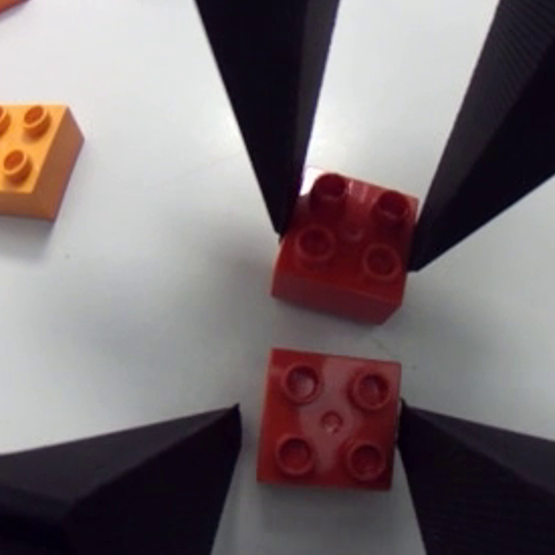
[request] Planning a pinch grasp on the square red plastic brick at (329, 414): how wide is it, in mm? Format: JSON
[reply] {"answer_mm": 31}
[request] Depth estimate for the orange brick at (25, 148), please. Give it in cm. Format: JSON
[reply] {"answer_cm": 10.6}
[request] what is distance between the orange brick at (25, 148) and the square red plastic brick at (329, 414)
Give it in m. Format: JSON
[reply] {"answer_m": 0.109}
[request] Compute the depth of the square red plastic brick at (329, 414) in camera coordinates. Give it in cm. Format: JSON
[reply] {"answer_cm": 10.2}
